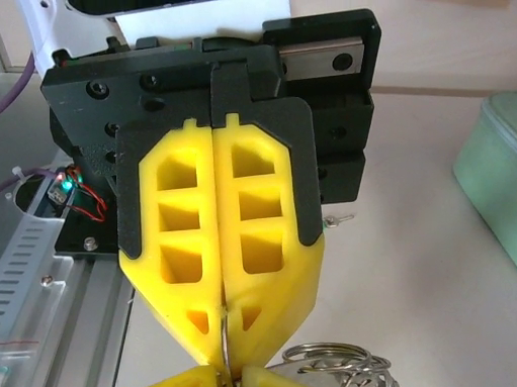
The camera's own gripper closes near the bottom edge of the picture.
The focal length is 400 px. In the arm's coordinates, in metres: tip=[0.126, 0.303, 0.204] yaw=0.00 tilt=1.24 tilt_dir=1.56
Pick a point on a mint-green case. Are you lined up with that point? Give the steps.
Mint-green case: pixel (502, 169)
Where the gripper would land if lowered vertically: (230, 384)
Offset right in the image ≈ 0.273 m
Offset up in the image ≈ 0.285 m
Image right, in the arm's axes = (cos(yaw), sin(yaw)) = (cos(0.00), sin(0.00)) = (1.000, 0.000)
Image up, in the arm's axes = (-sin(yaw), cos(yaw)) = (0.000, 1.000)
Move = offset right · image right + offset up · image up = 0.273 · (1.000, 0.000) + 0.285 · (0.000, 1.000) = (0.273, 0.285) m
New position = tip + move = (0.126, 0.303) + (0.273, 0.285) = (0.399, 0.588) m
Distance to move = √(0.273² + 0.285²) = 0.395 m
Lined up (within 0.02 m)? 0.395 ≥ 0.02, so no
